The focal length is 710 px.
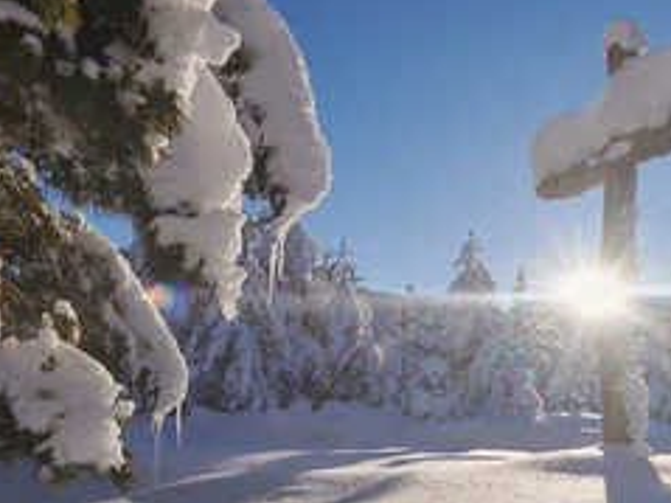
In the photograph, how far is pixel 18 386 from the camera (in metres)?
2.20

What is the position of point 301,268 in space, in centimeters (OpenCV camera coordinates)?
(-113, 69, 2532)

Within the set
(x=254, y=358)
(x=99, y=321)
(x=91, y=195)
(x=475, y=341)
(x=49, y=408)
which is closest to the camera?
(x=49, y=408)

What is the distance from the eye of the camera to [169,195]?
2.51 meters

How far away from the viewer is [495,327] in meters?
29.3

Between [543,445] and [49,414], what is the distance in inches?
605

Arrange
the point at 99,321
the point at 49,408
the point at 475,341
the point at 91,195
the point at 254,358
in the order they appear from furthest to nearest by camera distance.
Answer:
the point at 475,341
the point at 254,358
the point at 99,321
the point at 91,195
the point at 49,408

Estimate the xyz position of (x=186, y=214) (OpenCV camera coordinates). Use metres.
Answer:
(-0.51, -0.12, 2.53)

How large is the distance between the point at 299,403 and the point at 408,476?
57.7 feet

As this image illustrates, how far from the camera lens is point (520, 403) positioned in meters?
27.3

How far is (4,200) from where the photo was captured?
352 cm

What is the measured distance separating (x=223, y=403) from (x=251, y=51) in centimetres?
2015

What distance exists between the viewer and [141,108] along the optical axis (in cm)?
197

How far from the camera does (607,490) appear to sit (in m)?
5.59

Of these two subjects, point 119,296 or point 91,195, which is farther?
point 119,296

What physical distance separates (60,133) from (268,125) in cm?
87

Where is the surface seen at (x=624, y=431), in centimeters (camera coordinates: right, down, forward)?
(334, 208, 786)

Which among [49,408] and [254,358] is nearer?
[49,408]

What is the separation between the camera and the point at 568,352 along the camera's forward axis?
3490 cm

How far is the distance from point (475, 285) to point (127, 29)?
1354 inches

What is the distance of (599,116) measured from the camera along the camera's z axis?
782 centimetres

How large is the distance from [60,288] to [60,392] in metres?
1.44
